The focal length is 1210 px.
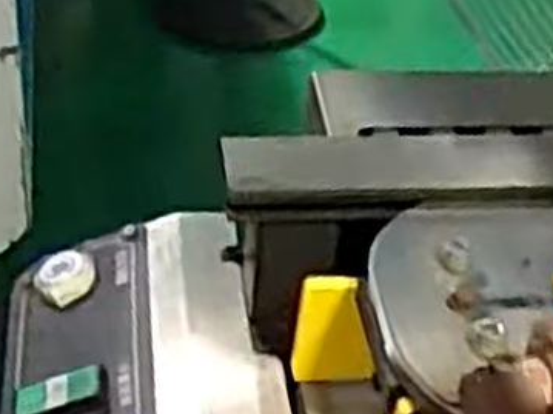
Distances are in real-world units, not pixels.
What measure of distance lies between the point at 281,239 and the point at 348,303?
6.6 centimetres

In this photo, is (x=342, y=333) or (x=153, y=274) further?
(x=153, y=274)

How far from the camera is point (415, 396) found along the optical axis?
24.12 inches

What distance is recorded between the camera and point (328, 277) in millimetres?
694

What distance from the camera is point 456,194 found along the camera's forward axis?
2.349 feet

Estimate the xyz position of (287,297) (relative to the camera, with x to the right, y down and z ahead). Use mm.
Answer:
(7, 55, 739)

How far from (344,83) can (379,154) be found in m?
0.113

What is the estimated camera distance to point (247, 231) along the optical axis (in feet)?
2.417

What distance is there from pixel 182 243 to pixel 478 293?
0.246 meters

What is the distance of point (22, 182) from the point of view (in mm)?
1176

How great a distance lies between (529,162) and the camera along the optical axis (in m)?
0.748

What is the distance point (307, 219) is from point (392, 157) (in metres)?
0.068

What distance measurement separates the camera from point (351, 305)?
698 millimetres

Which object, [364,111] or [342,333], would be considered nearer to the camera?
[342,333]

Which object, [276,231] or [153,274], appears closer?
[276,231]

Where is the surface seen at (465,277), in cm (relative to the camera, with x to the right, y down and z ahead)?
(10.4, 3.9, 66.1)

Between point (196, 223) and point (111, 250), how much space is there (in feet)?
0.197

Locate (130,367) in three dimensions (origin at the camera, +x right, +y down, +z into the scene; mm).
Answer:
(-87, 96, 735)

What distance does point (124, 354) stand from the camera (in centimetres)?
75.4

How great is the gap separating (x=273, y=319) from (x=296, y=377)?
0.043 meters

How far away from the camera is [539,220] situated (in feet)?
2.313
